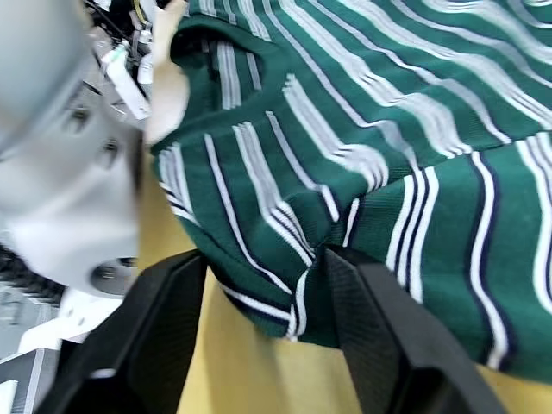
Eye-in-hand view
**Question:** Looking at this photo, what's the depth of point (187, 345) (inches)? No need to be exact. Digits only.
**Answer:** 3

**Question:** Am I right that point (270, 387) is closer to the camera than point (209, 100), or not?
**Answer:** Yes.

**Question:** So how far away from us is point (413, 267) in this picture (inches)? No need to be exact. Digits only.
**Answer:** 4

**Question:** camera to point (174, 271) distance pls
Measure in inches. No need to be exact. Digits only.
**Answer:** 3

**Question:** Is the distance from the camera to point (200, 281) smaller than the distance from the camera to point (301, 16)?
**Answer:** Yes.

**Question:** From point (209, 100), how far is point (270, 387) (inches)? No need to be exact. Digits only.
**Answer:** 7

